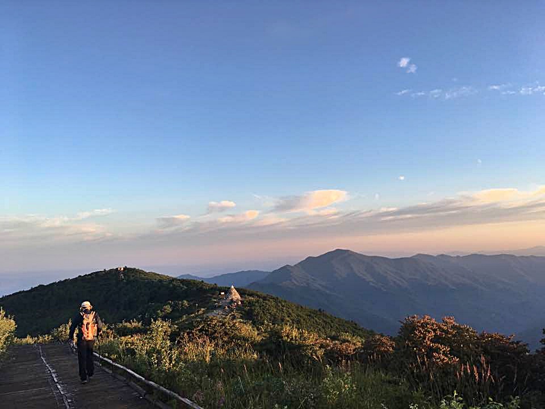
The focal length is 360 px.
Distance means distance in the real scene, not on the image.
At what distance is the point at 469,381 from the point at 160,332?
848cm

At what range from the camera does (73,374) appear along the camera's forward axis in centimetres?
1194

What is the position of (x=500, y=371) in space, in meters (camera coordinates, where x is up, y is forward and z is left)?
(-3.89, 8.42, -5.32)

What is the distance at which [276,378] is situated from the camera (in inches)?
297

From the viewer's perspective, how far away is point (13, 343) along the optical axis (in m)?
25.5

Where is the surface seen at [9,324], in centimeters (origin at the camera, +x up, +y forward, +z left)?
(-743, 2244, 1635)

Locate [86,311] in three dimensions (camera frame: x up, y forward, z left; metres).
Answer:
(-3.24, 10.94, 5.63)

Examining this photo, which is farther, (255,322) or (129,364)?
(255,322)

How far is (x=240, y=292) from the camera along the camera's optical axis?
2320 inches

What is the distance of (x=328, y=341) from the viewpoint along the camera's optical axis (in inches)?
497

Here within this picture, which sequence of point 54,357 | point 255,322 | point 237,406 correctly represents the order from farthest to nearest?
point 255,322 > point 54,357 > point 237,406

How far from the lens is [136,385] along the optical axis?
8.98 m

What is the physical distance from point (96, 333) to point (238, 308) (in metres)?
32.8

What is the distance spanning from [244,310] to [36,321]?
3290 centimetres

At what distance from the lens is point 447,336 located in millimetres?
9367

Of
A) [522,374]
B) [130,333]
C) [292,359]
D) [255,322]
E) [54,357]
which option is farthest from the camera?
[255,322]

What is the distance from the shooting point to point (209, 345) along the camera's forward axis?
1306 cm

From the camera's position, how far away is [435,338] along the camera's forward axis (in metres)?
9.40

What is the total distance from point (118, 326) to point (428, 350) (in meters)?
25.9

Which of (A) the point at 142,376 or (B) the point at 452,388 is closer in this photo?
(B) the point at 452,388

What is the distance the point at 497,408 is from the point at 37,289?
8656cm

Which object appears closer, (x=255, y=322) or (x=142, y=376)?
(x=142, y=376)

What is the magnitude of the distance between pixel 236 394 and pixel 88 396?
427 centimetres
